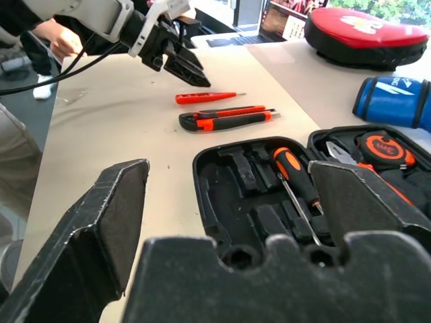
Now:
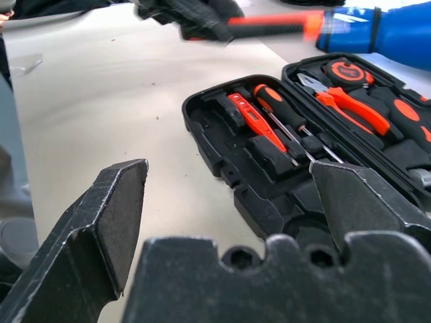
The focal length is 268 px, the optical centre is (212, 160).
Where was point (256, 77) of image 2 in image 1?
[279, 139]
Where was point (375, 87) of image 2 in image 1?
[416, 171]
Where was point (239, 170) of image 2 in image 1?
[232, 240]
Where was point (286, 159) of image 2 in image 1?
hidden
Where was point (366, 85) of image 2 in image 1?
[403, 167]
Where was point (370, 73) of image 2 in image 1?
[411, 152]
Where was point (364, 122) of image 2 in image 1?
hidden
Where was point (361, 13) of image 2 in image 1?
[407, 85]
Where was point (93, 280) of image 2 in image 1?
on the gripper
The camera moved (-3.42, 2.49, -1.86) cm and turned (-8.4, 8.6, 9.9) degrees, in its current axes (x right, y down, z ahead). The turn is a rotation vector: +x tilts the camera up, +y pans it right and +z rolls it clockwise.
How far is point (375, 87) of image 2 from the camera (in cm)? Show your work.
Same point in image 1: (416, 171)
Lens distortion: small
Corrected for the turn = (416, 171) rotated by (8.4, -8.6, -9.9) degrees = (357, 103)
Shift in x = 357 − 375 = -18 px
Pixels from centre = 357 − 212 = 145 px
Depth = (focal length × move right − pixels from centre × move ahead) ÷ shift = (268 × (-3.42) − 145 × (-1.86)) ÷ (-18) = (-916.56 − (-269.7)) ÷ (-18) = -646.86 ÷ (-18) = 35.9 cm
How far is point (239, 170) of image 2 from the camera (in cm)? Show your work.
Same point in image 1: (232, 240)
Lens distortion: small
Corrected for the turn = (232, 240) rotated by (8.4, -8.6, -9.9) degrees = (202, 198)
Shift in x = 202 − 239 = -37 px
Pixels from centre = 202 − 212 = -10 px
Depth = (focal length × move right − pixels from centre × move ahead) ÷ shift = (268 × (-3.42) − (-10) × (-1.86)) ÷ (-37) = (-916.56 − 18.6) ÷ (-37) = -935.16 ÷ (-37) = 25.3 cm
